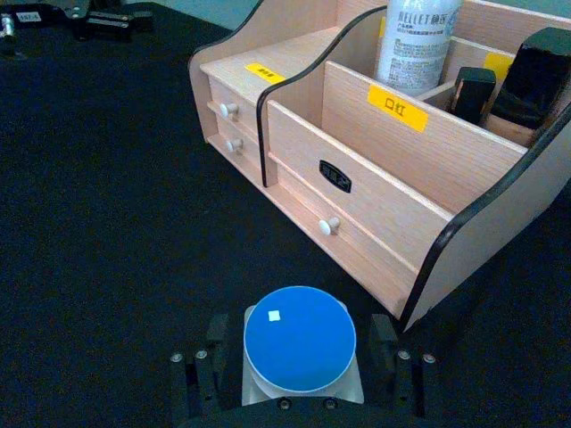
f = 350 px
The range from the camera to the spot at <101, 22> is 0.330m.
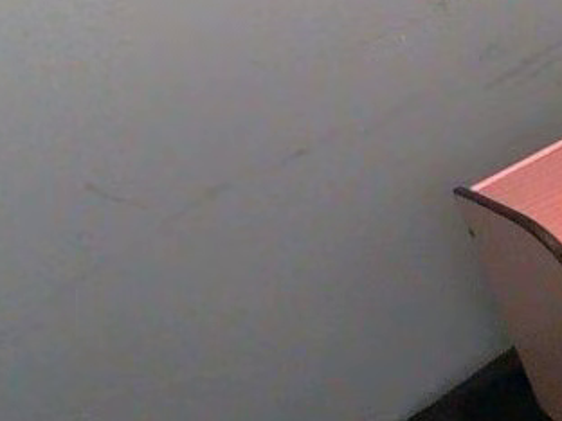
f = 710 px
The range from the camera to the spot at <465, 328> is 0.489m.
